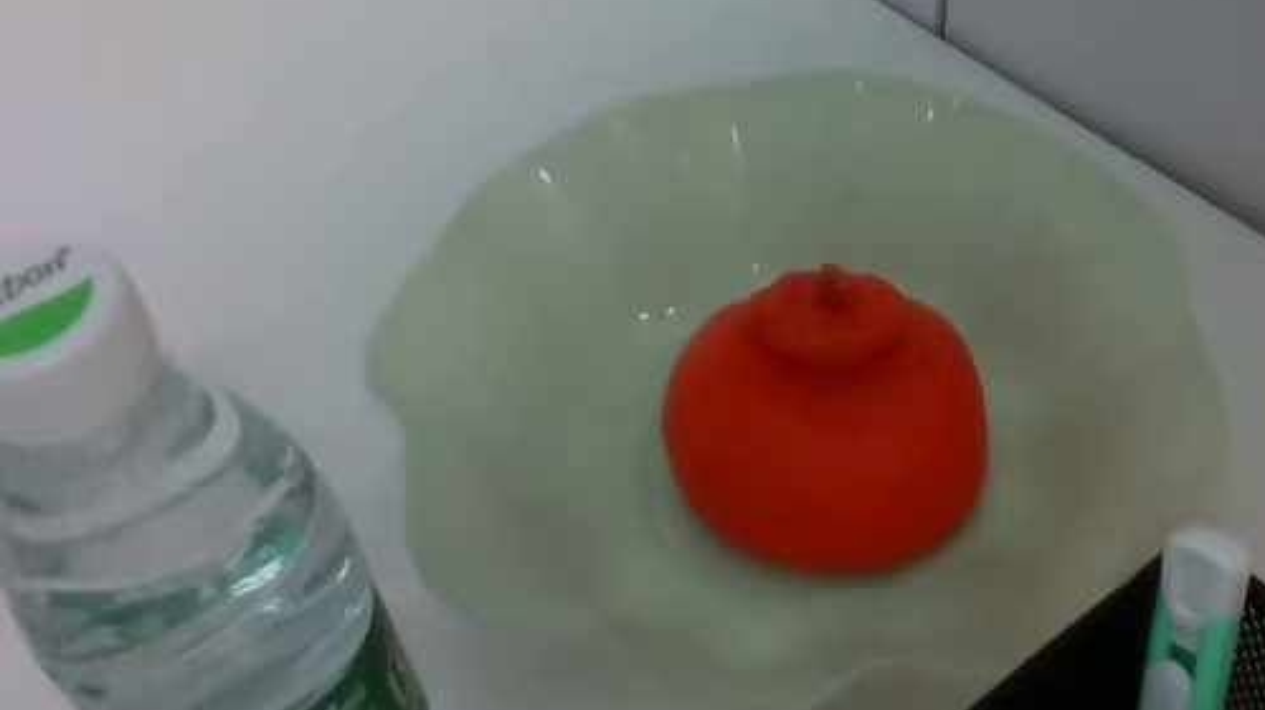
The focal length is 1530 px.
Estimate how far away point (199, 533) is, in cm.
26.9
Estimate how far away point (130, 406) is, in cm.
25.2
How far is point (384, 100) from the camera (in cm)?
55.2
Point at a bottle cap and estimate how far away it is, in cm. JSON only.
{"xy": [82, 358], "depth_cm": 23.8}
